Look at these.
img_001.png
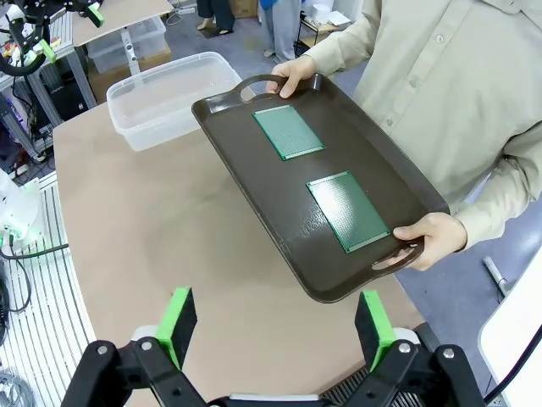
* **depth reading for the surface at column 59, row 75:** 1.730 meters
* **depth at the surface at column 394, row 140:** 0.518 meters
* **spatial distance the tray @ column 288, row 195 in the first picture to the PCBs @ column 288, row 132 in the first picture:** 0.129 meters
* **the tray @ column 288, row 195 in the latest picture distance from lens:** 0.446 meters
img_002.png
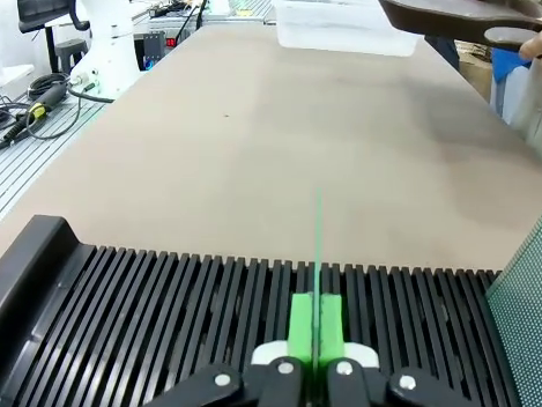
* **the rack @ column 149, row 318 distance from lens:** 0.234 meters
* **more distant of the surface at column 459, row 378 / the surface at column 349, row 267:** the surface at column 349, row 267
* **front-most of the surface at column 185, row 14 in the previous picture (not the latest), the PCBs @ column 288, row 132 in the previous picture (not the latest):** the PCBs @ column 288, row 132 in the previous picture (not the latest)
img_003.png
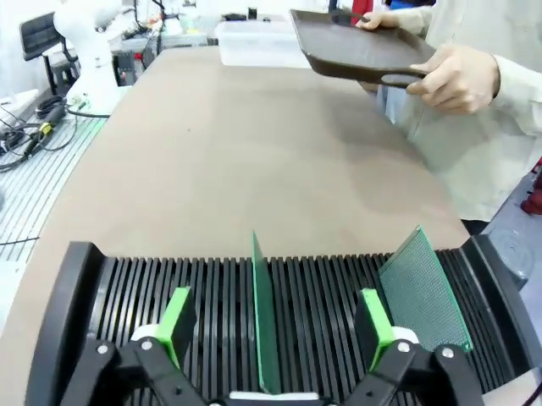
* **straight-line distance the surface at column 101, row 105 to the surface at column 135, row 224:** 0.713 meters
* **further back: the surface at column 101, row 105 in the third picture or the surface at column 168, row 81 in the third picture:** the surface at column 101, row 105 in the third picture
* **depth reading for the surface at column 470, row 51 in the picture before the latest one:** 2.962 meters
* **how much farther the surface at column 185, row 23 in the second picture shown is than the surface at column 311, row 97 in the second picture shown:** 1.256 meters
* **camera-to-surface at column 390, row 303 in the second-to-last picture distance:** 0.244 meters
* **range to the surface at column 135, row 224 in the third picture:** 0.353 meters
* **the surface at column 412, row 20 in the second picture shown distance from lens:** 0.342 meters
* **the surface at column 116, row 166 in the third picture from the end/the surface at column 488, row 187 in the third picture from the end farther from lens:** the surface at column 116, row 166 in the third picture from the end
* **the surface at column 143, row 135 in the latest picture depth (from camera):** 0.500 meters
